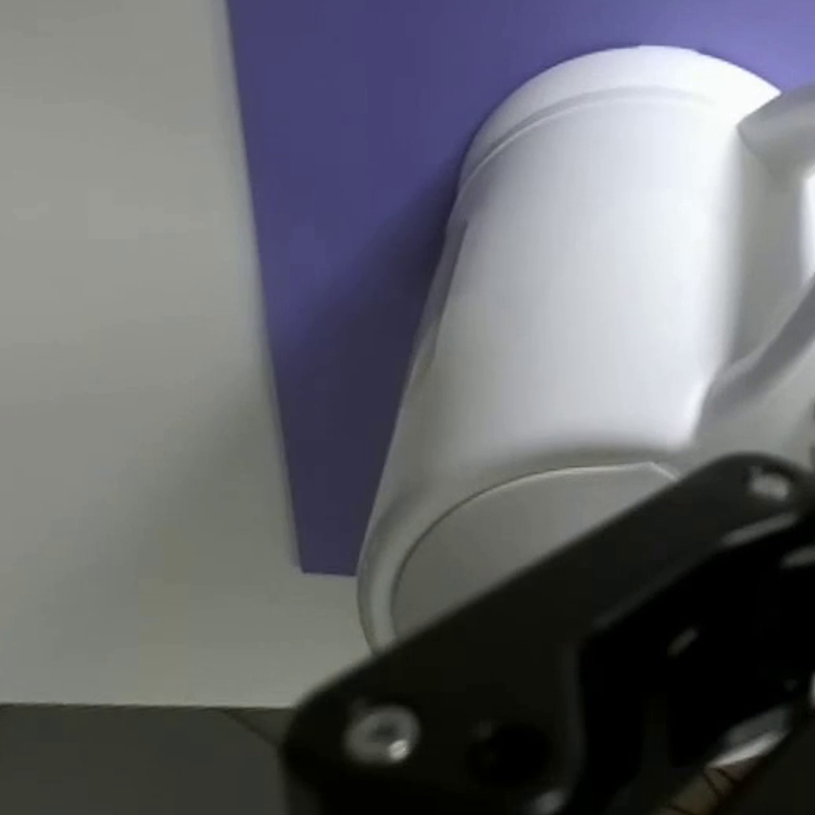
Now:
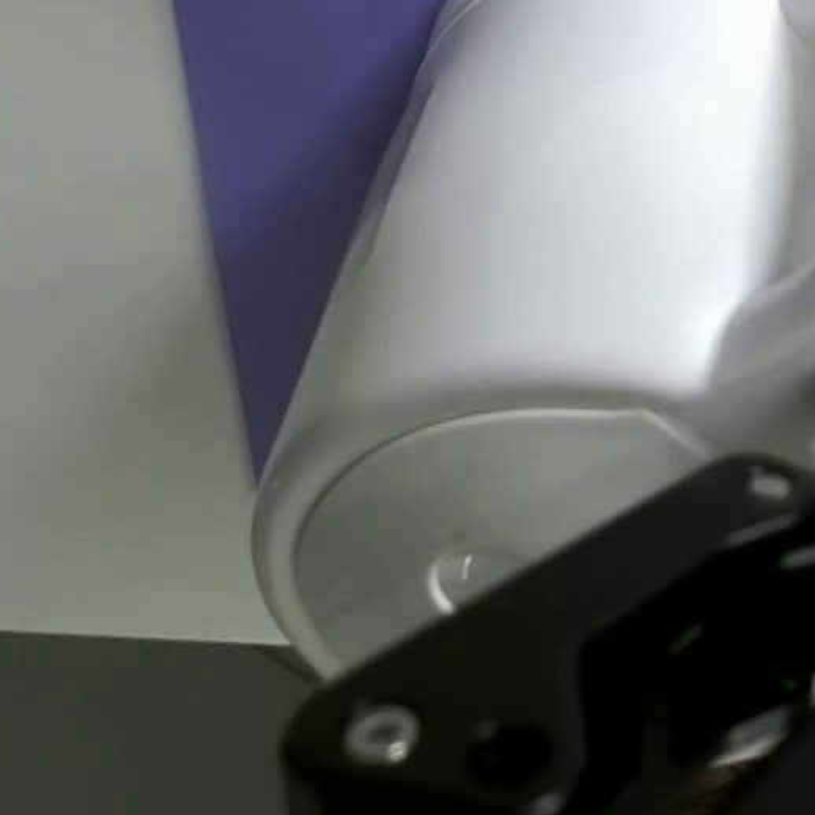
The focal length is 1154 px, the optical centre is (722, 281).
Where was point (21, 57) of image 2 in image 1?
[110, 195]
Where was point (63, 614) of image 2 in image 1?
[114, 690]
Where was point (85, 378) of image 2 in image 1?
[148, 469]
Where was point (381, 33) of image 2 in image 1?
[417, 166]
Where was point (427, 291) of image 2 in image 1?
[485, 384]
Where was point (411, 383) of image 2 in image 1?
[478, 454]
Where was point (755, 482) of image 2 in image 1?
on the gripper
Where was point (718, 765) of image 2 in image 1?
on the gripper
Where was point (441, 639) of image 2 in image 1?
on the gripper
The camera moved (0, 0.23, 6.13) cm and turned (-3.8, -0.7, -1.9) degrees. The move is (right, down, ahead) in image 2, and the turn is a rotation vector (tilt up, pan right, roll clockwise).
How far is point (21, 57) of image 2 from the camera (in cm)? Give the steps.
Same point in image 1: (110, 195)
Lens distortion: small
Without the rotation = (110, 195) rotated by (3.8, 0.7, 1.9) degrees = (128, 98)
Shift in x = 128 - 21 = 107 px
Pixels from centre = 128 - 722 = -594 px
Depth = (focal length × move right - pixels from centre × move ahead) / shift = (1154 × 0 - (-594) × 6.13) / 107 = (0 - (-3641.22)) / 107 = 3641.22 / 107 = 34.0 cm
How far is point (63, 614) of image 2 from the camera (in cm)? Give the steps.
Same point in image 1: (114, 690)
Lens distortion: small
Without the rotation = (114, 690) rotated by (3.8, 0.7, 1.9) degrees = (132, 584)
Shift in x = 132 - 63 = 69 px
Pixels from centre = 132 - 722 = -590 px
Depth = (focal length × move right - pixels from centre × move ahead) / shift = (1154 × 0 - (-590) × 6.13) / 69 = (0 - (-3616.7)) / 69 = 3616.7 / 69 = 52.4 cm
